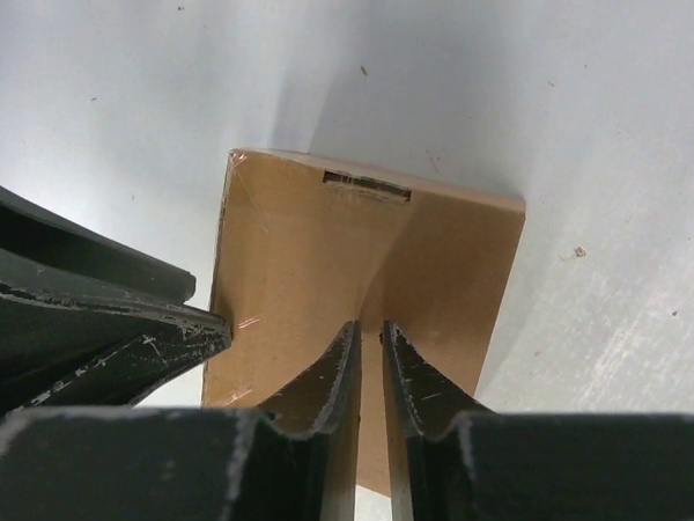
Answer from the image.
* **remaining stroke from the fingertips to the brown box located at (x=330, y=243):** 2.4 centimeters
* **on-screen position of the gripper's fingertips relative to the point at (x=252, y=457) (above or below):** Above
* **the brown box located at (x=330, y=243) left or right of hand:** Left
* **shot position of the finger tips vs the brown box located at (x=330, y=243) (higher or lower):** Lower
